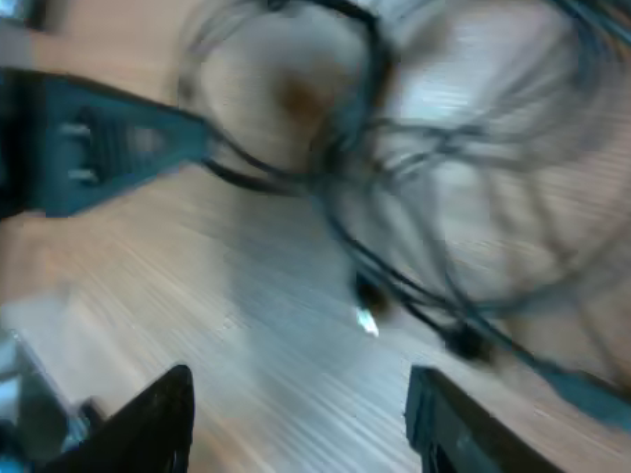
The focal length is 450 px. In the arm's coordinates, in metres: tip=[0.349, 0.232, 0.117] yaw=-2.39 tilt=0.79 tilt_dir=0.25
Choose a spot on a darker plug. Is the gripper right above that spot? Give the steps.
Darker plug: at (602, 407)
Where the gripper would land: (506, 288)
Error right in the picture ≈ 0.037 m
Error up in the picture ≈ -0.040 m
Picture right, in the arm's axes = (cos(yaw), sin(yaw)) = (cos(-2.39), sin(-2.39)) = (-0.731, -0.683)
Picture up, in the arm's axes = (-sin(yaw), cos(yaw)) = (0.683, -0.731)
Move = error right · picture right + error up · picture up = 0.037 · (-0.731, -0.683) + (-0.040) · (0.683, -0.731) = (-0.054, 0.004) m
New position = tip + move = (0.349, 0.232) + (-0.054, 0.004) = (0.295, 0.236) m
Length of the move = √((-0.054)² + 0.004²) = 0.054 m
Lined up (within 0.02 m)? 0.054 ≥ 0.02, so no
